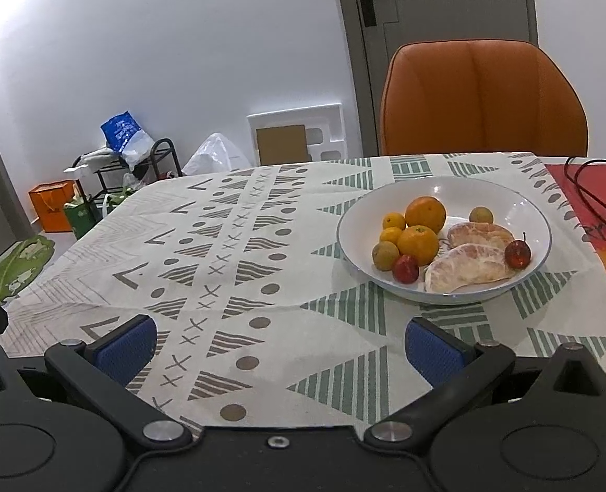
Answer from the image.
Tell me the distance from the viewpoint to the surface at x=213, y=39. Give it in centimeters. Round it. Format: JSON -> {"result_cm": 163}
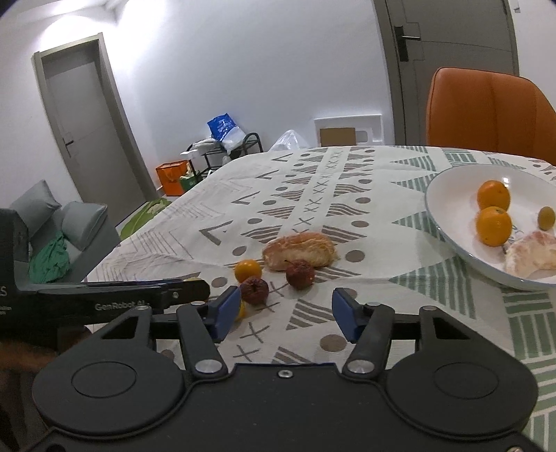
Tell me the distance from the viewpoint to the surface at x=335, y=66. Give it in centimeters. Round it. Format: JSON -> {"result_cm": 137}
